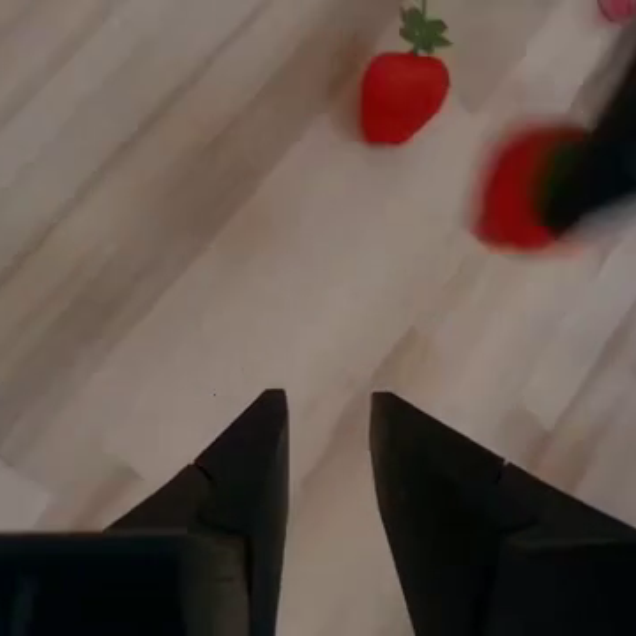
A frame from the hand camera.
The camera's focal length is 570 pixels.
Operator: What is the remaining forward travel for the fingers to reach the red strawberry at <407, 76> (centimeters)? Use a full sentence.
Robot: Depth-wise, along the approach, the red strawberry at <407, 76> lies in front of the fingers by 17.8 centimeters.
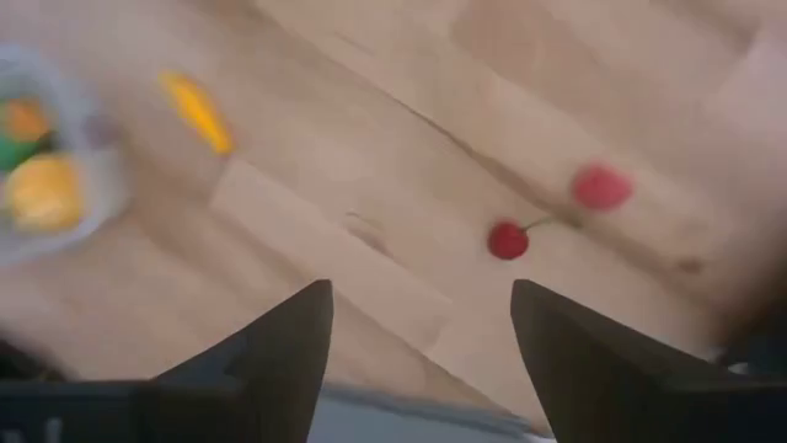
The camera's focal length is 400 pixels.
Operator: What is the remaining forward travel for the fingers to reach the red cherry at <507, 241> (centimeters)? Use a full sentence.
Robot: Depth-wise, along the approach, the red cherry at <507, 241> lies in front of the fingers by 14.4 centimeters.
